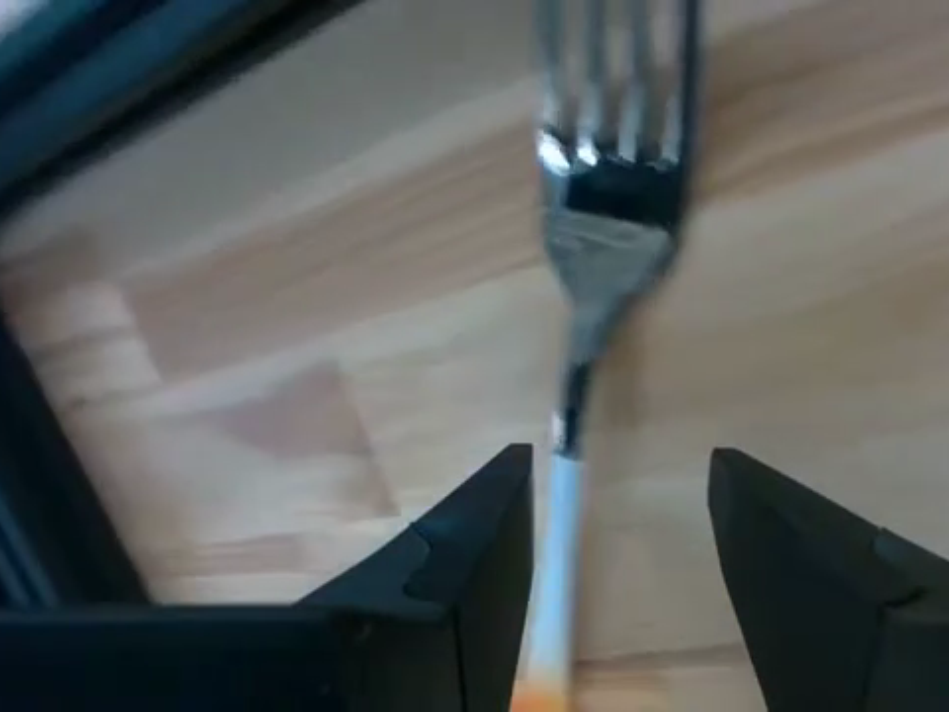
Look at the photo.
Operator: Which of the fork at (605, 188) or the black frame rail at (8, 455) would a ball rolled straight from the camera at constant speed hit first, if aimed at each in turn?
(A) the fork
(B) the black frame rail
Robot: A
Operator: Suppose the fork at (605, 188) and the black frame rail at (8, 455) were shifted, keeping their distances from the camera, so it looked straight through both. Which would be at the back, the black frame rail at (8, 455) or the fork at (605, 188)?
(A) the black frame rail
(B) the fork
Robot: A
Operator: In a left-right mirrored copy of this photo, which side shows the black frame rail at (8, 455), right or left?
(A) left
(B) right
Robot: B
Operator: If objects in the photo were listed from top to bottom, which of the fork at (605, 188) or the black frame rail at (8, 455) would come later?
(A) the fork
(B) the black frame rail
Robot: B
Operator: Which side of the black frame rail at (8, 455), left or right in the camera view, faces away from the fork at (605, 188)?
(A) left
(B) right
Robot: A
